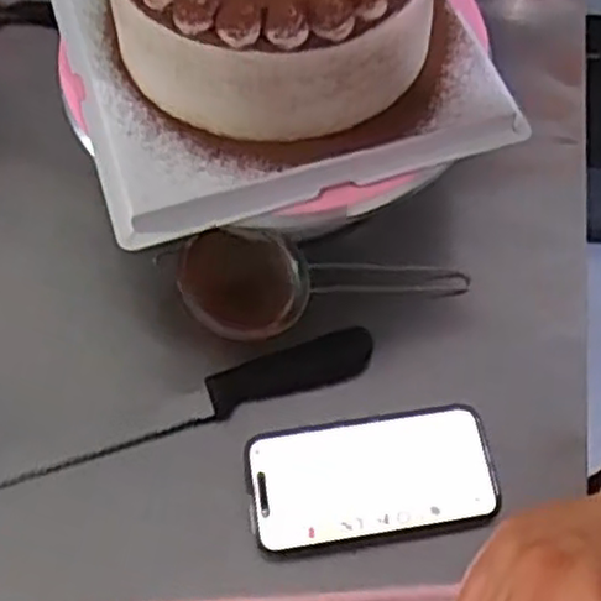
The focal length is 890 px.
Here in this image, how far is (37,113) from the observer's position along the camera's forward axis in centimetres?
89.5

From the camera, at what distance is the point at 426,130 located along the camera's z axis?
552mm

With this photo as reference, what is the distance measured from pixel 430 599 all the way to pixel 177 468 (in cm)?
18.5

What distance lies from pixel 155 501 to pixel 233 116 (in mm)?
263

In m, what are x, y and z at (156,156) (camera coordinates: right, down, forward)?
(-0.088, -0.089, 0.548)

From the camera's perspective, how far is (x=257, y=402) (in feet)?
2.04

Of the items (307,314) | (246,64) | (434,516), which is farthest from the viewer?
(307,314)

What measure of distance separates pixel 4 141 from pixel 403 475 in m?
0.56

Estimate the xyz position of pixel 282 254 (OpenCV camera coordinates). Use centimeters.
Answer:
(-1.2, -3.3, 62.5)

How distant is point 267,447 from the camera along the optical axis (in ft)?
1.92

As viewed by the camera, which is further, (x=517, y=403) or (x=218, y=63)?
(x=517, y=403)

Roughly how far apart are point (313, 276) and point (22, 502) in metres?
0.25

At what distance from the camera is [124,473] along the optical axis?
60.8 cm

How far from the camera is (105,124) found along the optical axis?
56.1cm

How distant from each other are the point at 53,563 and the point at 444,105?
1.303ft

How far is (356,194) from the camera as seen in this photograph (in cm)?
54.9

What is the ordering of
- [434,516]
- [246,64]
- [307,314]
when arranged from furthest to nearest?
[307,314] → [434,516] → [246,64]

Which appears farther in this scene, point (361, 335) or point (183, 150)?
point (361, 335)

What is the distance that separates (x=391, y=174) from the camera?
551 mm

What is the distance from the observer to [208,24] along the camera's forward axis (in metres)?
0.49

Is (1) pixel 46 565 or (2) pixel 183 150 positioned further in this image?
(1) pixel 46 565

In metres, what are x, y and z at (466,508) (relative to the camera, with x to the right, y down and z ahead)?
(0.106, 0.132, 0.571)

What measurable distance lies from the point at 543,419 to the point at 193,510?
0.27 meters
